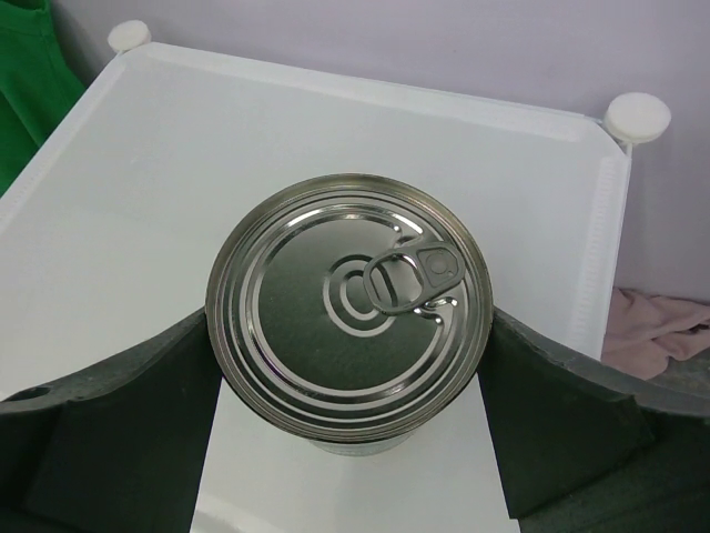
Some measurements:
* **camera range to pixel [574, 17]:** 26 cm.
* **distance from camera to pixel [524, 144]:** 28 cm.
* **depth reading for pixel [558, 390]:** 9 cm.
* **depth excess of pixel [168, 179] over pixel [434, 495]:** 10 cm.
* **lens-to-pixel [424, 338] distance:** 13 cm.
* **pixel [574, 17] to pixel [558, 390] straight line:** 26 cm.
